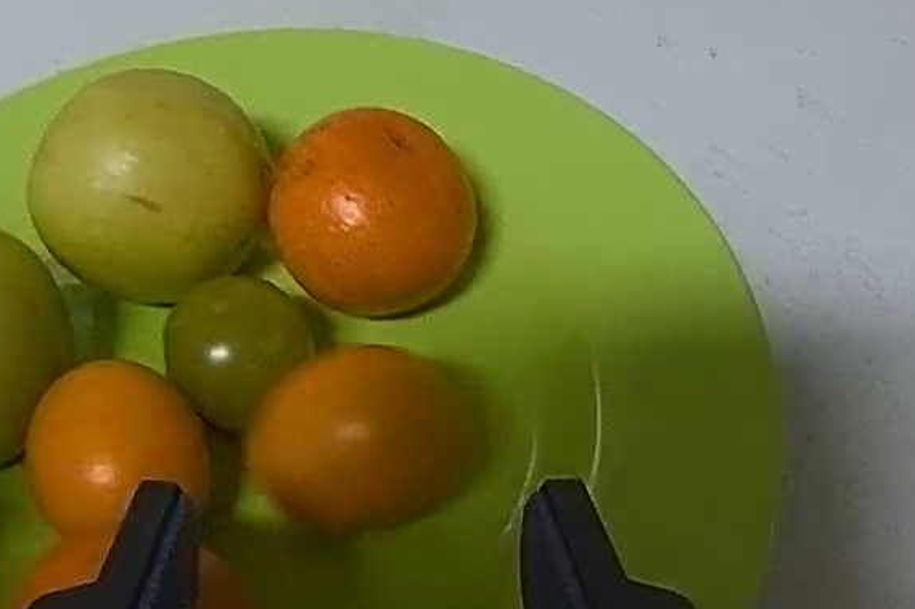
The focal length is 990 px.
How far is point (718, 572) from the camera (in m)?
0.14
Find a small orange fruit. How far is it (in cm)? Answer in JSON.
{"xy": [375, 203], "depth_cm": 18.2}
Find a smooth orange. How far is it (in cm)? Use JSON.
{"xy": [365, 436], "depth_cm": 15.4}
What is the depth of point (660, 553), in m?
0.15
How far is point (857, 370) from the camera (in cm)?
18.5
